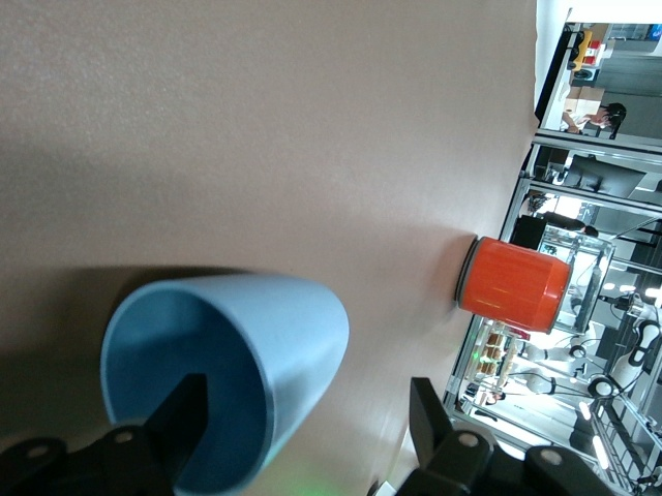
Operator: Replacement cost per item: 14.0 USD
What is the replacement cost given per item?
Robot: 14.0 USD
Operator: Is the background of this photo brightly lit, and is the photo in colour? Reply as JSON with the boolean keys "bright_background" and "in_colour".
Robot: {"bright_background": true, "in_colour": true}
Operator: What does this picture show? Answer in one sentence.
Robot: A sideways view from a gripper camera shows a light blue cup near black gripper fingers and an orange-red cylindrical object on a beige surface, with a lab of robot arms and metal frames behind them.
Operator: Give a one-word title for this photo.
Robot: Robotics
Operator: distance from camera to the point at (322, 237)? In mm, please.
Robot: 290 mm
